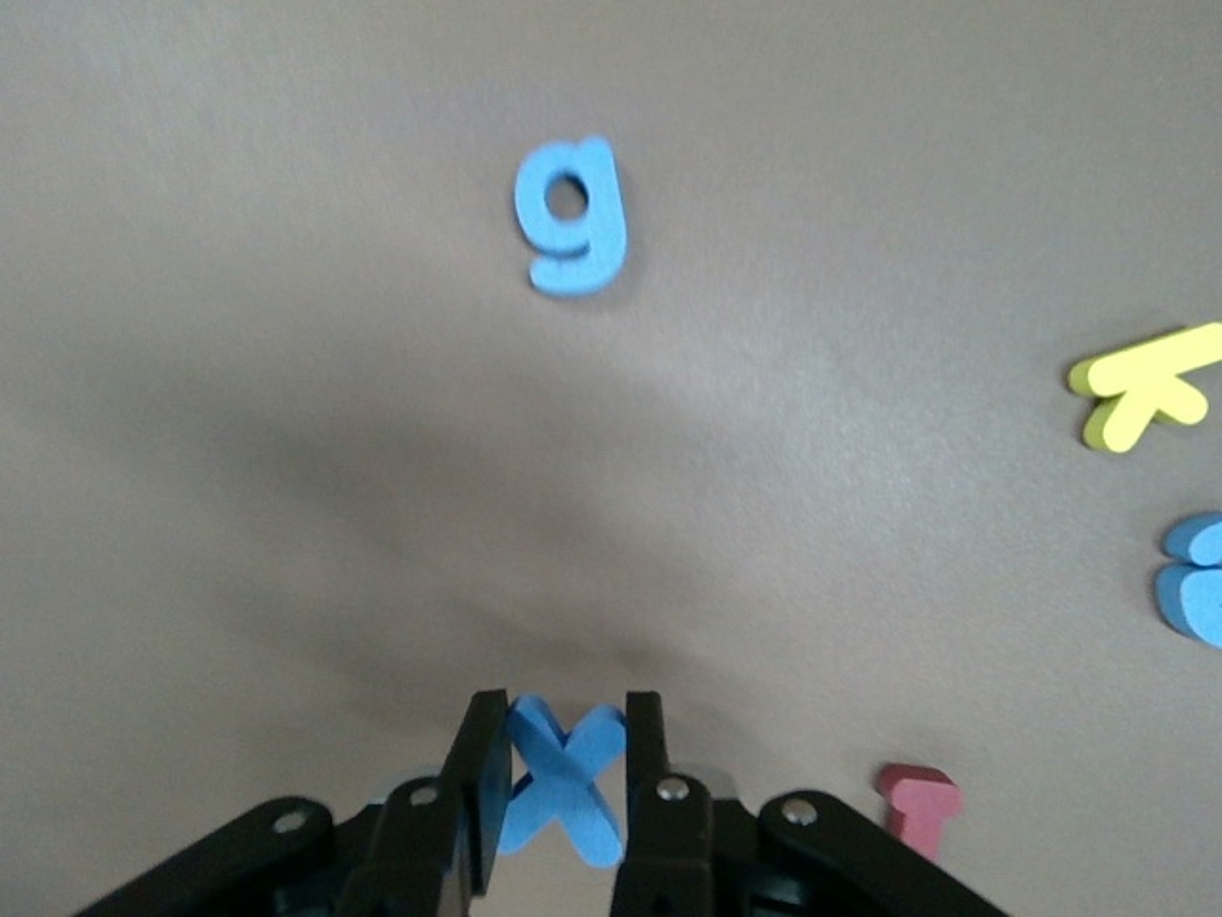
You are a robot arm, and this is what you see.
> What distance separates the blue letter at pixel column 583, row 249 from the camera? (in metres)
Around 0.167 metres
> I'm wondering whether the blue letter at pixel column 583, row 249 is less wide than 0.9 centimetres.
No
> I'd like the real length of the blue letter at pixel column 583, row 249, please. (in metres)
Around 0.034 metres
